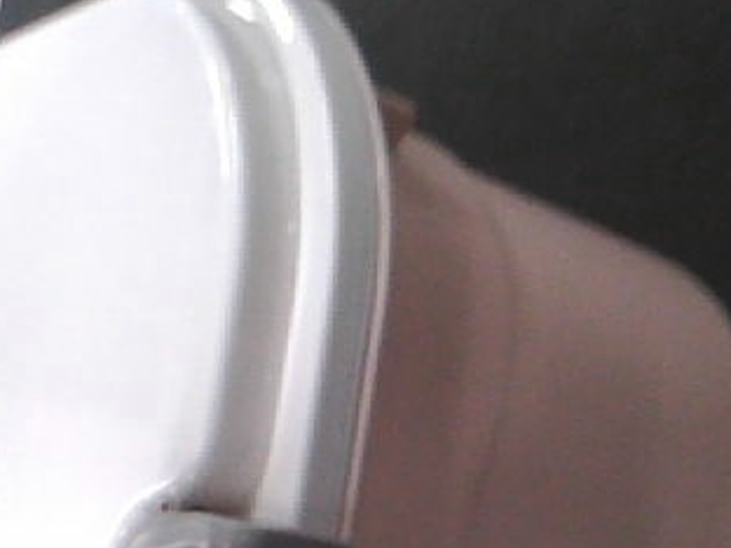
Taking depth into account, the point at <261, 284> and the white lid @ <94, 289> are 0.03 m apart.
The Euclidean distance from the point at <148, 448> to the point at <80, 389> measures 0.02 m.
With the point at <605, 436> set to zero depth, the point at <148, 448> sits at -0.05 m.
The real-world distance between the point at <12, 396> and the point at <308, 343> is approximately 0.06 m.
